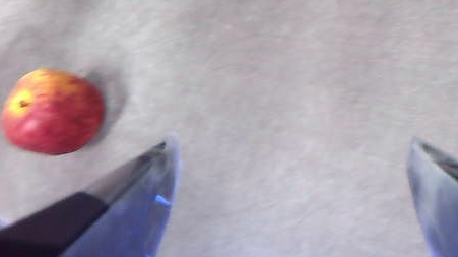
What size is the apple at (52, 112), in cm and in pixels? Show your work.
True size ≈ 7.0 cm
Opposite edges: (45, 154), (61, 71)
Apparent size = √((61 - 45)² + (154 - 71)²) = 85 px
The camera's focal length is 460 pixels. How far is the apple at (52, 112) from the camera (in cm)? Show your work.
Distance from the camera = focal length × true size / apparent size = 460 × 7.0 / 85 = 37.9 cm
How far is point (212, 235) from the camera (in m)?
0.334
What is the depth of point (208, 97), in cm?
37.4
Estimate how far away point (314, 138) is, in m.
0.325
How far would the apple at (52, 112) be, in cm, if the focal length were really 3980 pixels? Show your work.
Distance from the camera = focal length × true size / apparent size = 3980 × 7.0 / 85 = 327.8 cm
